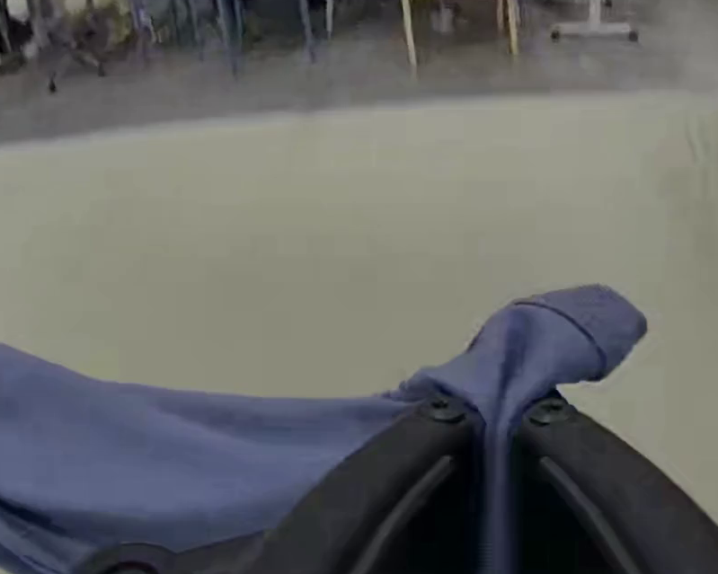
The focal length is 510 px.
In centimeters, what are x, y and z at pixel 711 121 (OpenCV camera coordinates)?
(58.7, -26.1, 68.3)

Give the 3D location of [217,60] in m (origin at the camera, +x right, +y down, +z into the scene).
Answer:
(-0.941, -1.341, 2.951)

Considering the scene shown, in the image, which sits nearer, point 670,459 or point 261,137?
point 670,459

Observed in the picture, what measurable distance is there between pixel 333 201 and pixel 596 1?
89.85 inches

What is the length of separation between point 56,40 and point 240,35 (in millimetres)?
1672

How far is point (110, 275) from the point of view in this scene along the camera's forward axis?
0.685 meters

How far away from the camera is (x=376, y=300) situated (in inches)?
22.26

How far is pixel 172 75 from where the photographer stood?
289.5 centimetres

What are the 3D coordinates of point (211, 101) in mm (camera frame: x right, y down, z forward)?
(-768, -871, 2410)

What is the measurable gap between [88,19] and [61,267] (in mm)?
3404

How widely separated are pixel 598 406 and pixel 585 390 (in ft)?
0.066

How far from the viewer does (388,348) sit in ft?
1.691

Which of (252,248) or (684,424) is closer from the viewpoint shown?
(684,424)

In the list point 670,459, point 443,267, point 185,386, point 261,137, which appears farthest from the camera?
point 261,137

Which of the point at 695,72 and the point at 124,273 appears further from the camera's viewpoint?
the point at 695,72

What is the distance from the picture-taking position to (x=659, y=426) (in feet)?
1.249

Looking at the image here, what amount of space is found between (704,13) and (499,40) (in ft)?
5.441

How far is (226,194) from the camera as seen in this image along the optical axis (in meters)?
0.780

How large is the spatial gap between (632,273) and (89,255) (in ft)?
2.433

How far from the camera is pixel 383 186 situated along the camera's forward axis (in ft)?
2.365

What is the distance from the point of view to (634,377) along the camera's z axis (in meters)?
0.421

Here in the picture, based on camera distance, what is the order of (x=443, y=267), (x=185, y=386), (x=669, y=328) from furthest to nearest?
(x=443, y=267) → (x=185, y=386) → (x=669, y=328)

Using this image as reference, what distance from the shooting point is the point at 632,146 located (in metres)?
0.679
